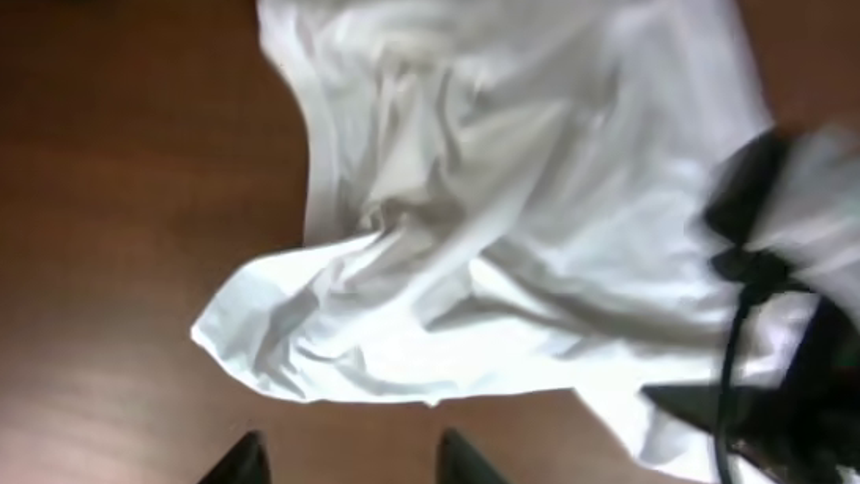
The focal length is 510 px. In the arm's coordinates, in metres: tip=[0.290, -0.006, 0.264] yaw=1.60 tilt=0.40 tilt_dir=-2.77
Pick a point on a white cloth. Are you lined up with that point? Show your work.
White cloth: at (530, 117)
Where the gripper would land: (407, 297)
Gap right in the image ≈ 0.079 m
Gap up in the image ≈ 0.119 m
Image right, in the arm's axes = (cos(yaw), sin(yaw)) = (cos(1.60), sin(1.60)) = (-0.029, 1.000)
Image up, in the arm's axes = (-sin(yaw), cos(yaw)) = (-1.000, -0.029)
Move = gap right · image right + gap up · image up = 0.079 · (-0.029, 1.000) + 0.119 · (-1.000, -0.029) = (-0.121, 0.076) m
New position = tip + move = (0.290, -0.006) + (-0.121, 0.076) = (0.169, 0.070) m
Length of the move = √((-0.121)² + 0.076²) = 0.143 m
Lined up (within 0.02 m)? 0.143 ≥ 0.02, so no
